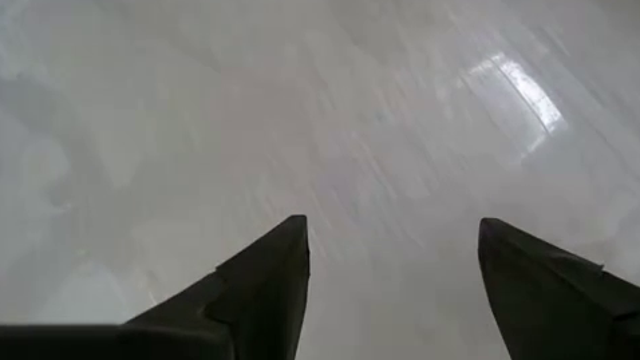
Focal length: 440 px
Question: Which one's further back, the spot at (143, 234) or the spot at (346, 329)?
Answer: Seen from the camera, of the spot at (143, 234) and the spot at (346, 329) the further one is the spot at (143, 234).

Question: Please report the distance between the lens and the spot at (164, 277).
Answer: The z-distance from the camera to the spot at (164, 277) is 0.276 meters.

Question: Of the spot at (502, 3) and the spot at (221, 58), which sits deeper in the scene?
Answer: Given the spot at (502, 3) and the spot at (221, 58), the farther one from the lens is the spot at (221, 58).

Question: The spot at (217, 192) is how far from the spot at (502, 3)?
Answer: Between the spot at (502, 3) and the spot at (217, 192), the distance is 0.194 meters.

